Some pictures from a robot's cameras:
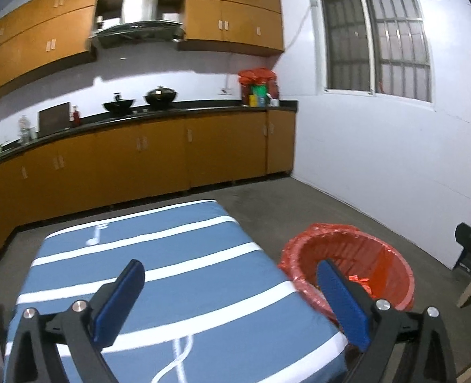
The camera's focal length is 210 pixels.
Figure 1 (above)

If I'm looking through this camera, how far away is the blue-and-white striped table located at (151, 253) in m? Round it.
0.4 m
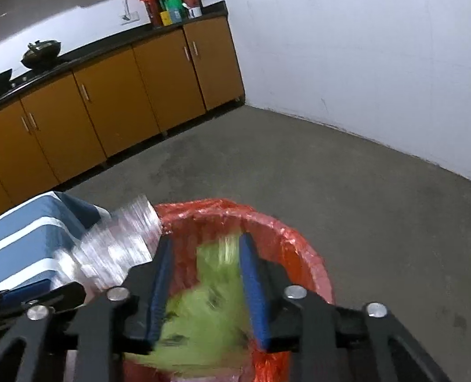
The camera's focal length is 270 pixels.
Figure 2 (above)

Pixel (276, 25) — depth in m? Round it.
1.4 m
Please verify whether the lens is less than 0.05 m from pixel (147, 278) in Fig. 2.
No
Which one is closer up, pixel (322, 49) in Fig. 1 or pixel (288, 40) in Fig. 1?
Pixel (322, 49) in Fig. 1
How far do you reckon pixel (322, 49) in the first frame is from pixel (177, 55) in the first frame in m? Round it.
1.5 m
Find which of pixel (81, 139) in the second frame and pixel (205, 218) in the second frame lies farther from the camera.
Pixel (81, 139) in the second frame
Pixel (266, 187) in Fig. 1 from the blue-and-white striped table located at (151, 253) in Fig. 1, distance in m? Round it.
1.7 m
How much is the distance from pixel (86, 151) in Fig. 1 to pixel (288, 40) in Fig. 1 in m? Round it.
2.3 m
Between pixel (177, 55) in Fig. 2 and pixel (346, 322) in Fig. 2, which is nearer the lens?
Pixel (346, 322) in Fig. 2
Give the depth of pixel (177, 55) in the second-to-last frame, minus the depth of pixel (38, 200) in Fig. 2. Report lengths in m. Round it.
1.4 m
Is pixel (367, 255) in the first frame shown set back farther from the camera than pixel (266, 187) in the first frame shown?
No
